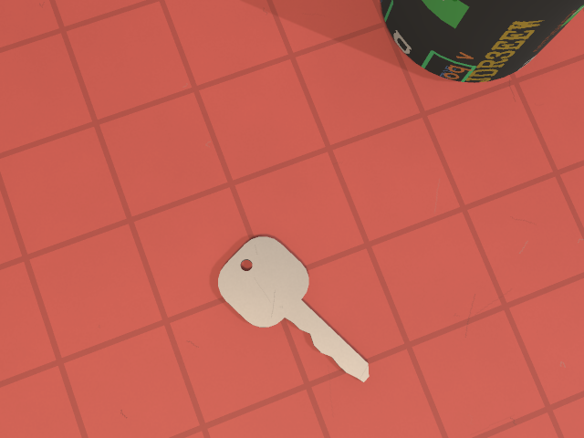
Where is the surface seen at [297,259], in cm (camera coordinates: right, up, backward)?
(0.2, -1.4, -23.9)

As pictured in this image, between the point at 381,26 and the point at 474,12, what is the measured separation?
0.193 ft

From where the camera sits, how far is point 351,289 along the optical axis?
0.241 metres

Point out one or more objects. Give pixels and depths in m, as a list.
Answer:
- key (281,298): 0.236 m

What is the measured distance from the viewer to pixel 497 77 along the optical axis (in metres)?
0.248

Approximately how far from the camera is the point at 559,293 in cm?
24.5

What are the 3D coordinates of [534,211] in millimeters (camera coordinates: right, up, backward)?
(84, 3, -249)

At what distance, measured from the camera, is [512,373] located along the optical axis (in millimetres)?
239

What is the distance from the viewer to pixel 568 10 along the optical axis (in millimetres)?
200

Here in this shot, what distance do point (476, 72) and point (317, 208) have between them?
70 mm

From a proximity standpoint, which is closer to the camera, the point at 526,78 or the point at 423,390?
the point at 423,390

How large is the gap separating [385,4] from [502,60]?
4.5 centimetres

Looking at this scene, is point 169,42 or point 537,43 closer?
point 537,43

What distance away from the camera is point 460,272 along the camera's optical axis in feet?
0.800

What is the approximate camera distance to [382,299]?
24.1cm

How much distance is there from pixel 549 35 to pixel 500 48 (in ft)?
0.051

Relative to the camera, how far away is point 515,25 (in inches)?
8.05
